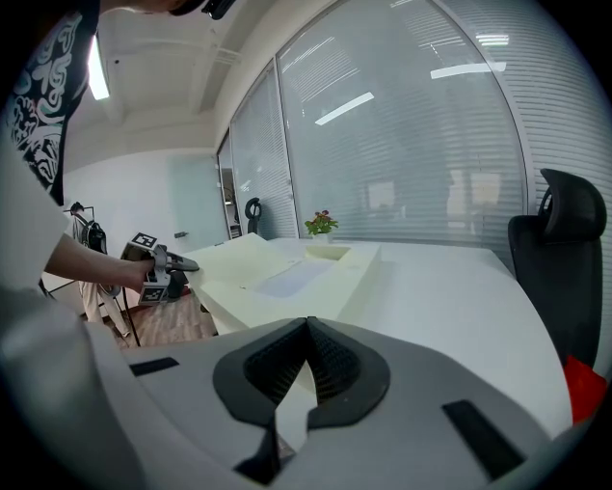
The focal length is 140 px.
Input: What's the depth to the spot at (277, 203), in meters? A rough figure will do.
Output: 1.08 m.
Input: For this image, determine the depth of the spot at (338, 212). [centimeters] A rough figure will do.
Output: 71 cm.
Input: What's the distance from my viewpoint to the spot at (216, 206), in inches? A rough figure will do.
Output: 91 in.
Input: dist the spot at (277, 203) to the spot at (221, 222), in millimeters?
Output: 1854 mm.
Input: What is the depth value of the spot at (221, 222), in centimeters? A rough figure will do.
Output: 239 cm.
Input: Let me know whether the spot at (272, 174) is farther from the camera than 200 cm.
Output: No.
